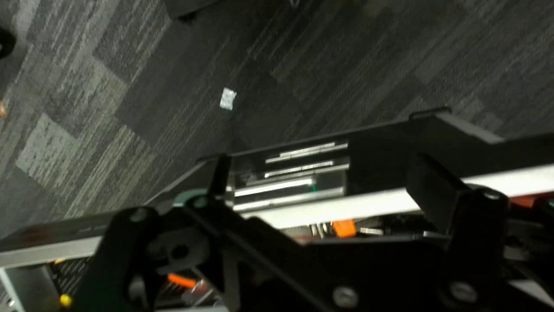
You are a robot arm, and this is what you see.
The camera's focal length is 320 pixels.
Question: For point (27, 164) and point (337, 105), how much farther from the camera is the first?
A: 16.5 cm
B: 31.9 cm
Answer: B

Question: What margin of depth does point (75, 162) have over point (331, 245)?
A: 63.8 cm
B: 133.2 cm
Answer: B

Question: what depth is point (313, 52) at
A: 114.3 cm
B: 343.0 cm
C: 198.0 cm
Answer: A

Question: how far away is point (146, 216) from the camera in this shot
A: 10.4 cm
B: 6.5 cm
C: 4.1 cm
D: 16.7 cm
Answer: A

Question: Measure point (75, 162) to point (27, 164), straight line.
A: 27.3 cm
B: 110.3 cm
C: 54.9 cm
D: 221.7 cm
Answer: A

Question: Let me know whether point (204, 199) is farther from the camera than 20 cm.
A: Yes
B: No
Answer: B

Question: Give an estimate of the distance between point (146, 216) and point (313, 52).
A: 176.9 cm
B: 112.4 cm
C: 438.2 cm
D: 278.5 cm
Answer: B

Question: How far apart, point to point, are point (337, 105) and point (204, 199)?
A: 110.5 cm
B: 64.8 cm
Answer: A

